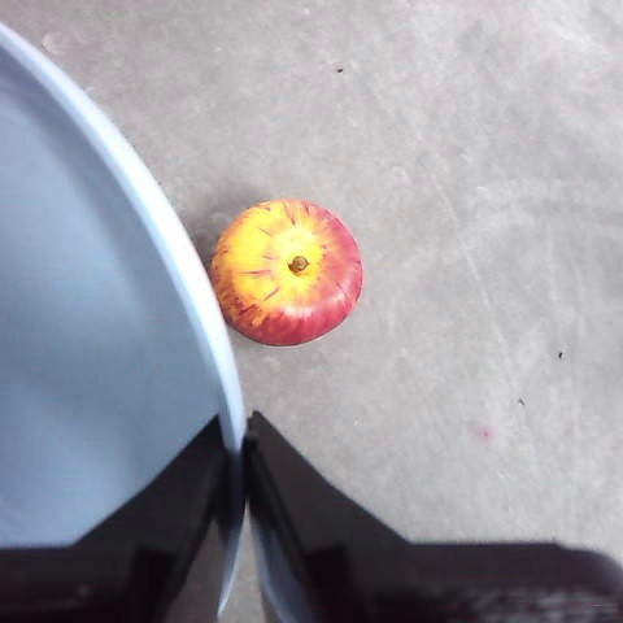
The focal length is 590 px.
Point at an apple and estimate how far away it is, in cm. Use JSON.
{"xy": [287, 273], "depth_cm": 28.0}
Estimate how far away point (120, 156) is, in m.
0.123
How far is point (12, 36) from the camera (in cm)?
12.9
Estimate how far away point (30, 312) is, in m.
0.157
